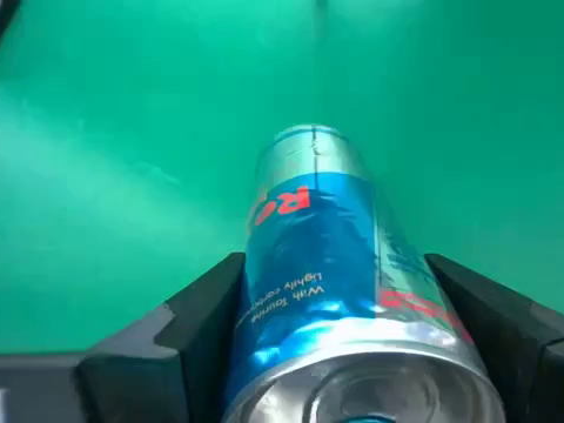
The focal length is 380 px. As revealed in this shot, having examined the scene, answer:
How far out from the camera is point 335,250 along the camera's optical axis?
3.18 inches

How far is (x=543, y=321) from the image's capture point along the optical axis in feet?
0.211

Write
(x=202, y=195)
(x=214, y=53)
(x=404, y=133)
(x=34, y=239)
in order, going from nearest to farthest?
(x=404, y=133) < (x=202, y=195) < (x=214, y=53) < (x=34, y=239)

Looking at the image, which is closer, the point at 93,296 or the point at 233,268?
the point at 233,268

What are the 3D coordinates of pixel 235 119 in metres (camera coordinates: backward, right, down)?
(-0.359, -0.042, -0.086)

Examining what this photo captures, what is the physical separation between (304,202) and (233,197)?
245 mm

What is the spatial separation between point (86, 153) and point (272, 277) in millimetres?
415

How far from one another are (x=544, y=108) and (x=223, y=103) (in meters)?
0.268

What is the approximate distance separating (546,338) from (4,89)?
644mm

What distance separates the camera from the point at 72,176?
43.1 cm

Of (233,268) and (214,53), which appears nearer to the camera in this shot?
(233,268)

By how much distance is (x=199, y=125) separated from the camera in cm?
37.5

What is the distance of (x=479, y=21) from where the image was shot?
287mm

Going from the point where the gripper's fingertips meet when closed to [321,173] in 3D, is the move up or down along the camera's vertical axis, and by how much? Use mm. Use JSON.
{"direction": "up", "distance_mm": 29}

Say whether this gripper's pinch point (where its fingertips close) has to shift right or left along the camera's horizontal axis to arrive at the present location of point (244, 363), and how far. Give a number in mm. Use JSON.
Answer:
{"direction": "left", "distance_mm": 25}

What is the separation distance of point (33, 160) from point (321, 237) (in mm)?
487

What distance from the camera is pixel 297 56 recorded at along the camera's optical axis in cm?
34.7

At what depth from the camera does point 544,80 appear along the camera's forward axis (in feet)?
0.846

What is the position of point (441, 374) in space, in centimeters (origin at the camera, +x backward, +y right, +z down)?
(-6.5, 2.8, 2.9)

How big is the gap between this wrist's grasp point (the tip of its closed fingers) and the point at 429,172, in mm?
198

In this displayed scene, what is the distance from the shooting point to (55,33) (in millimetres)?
507

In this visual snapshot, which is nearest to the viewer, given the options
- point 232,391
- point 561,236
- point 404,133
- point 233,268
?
point 232,391

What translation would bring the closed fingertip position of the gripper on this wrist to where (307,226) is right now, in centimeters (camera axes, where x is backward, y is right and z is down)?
(1.7, -1.2, -1.4)

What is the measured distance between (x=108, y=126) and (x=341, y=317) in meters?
0.426

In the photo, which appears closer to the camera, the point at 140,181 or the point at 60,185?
the point at 140,181

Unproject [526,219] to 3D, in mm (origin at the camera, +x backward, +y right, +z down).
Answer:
(-244, 165, 5)

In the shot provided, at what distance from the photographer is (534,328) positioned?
0.204 ft
